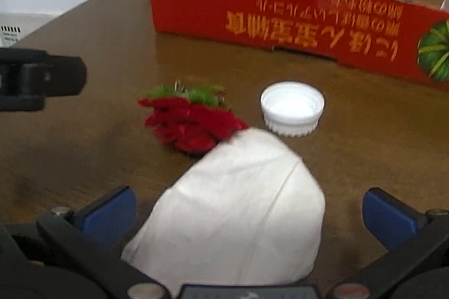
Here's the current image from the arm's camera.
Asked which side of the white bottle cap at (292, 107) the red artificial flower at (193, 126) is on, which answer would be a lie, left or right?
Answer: right
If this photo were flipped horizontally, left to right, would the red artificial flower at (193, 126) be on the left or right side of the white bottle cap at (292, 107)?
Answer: right
